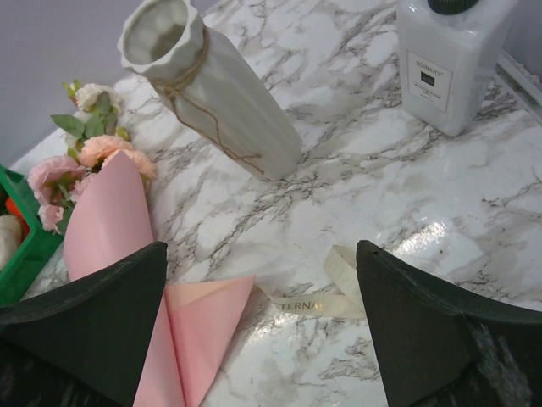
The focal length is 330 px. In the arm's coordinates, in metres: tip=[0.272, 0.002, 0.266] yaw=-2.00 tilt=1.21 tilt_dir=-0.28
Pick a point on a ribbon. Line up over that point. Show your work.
Ribbon: at (340, 264)
Going straight down, the gripper lands at: (355, 286)
Offset right in the image ≈ -0.015 m
Offset up in the image ≈ 0.024 m
Image right, in the arm's axes = (cos(yaw), sin(yaw)) = (cos(-2.00), sin(-2.00)) = (-0.416, -0.909)
Image up, in the arm's axes = (-sin(yaw), cos(yaw)) = (0.909, -0.416)
Move = offset right × image right + offset up × image up = -0.015 × (-0.416, -0.909) + 0.024 × (0.909, -0.416) = (0.028, 0.004) m
Target = tip + move = (0.272, 0.002) + (0.028, 0.004) = (0.300, 0.006) m
Length of the move = √(0.028² + 0.004²) = 0.028 m
Lined up to begin with (within 0.02 m)? 0.028 ≥ 0.02, so no
